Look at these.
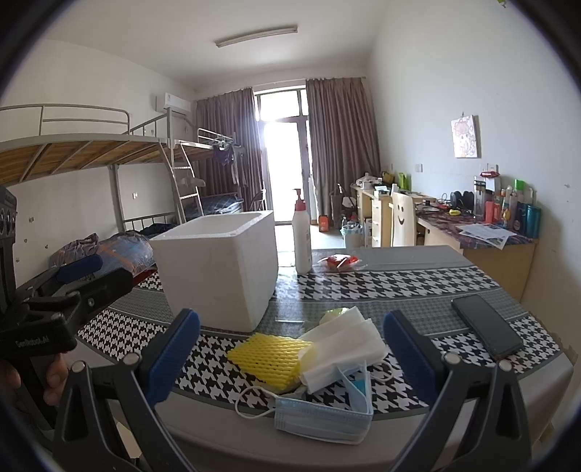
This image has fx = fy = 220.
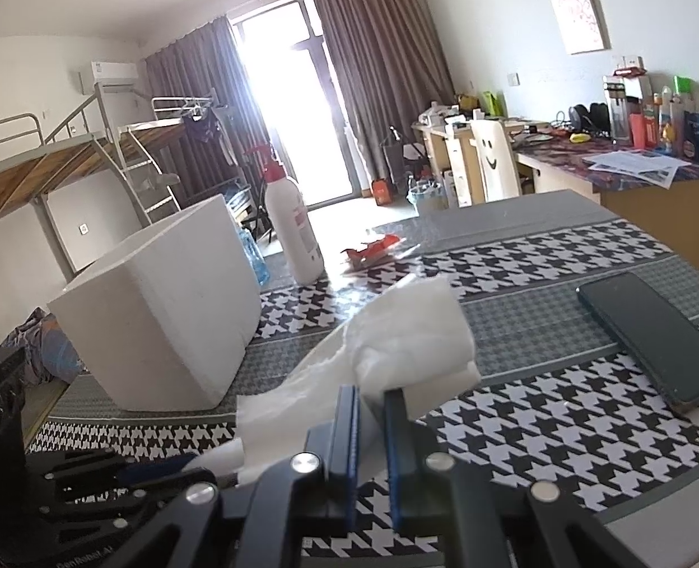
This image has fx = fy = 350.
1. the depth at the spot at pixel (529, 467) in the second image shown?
It's roughly 161 millimeters from the lens.
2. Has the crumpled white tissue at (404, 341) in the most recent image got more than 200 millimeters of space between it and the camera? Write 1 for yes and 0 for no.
0
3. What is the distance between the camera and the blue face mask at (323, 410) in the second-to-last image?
About 158 millimeters from the camera.
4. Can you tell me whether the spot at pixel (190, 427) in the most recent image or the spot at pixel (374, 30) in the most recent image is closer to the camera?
Looks like the spot at pixel (190, 427) in the most recent image.
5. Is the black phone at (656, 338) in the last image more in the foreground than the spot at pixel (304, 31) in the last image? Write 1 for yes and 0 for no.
1
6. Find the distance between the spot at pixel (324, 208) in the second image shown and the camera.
Close to 3984 millimeters.
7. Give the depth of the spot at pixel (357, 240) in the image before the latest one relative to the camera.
2714 millimeters, roughly.
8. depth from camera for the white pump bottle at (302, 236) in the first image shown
497 millimeters from the camera.
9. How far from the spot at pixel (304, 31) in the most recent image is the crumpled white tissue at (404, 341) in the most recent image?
It comes to 4271 millimeters.
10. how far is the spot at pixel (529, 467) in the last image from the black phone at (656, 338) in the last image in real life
About 148 millimeters.
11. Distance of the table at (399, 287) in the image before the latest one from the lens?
Somewhere near 419 millimeters.
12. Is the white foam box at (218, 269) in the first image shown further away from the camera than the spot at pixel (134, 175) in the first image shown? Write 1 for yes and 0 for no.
0
